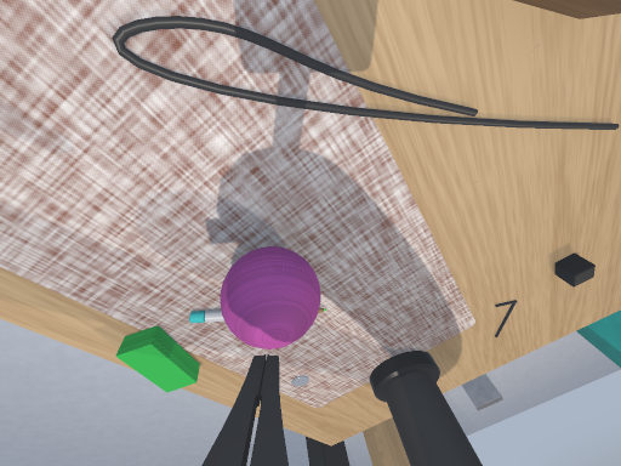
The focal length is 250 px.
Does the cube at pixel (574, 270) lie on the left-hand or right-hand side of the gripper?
right
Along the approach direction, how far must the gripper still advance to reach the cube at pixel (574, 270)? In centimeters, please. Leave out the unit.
14.2
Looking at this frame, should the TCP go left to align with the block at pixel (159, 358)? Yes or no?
yes
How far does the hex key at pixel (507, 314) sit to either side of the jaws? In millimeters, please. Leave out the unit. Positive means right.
+262
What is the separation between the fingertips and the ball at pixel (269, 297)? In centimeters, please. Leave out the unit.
3.5
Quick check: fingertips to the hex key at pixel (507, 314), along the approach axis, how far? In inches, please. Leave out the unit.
6.5
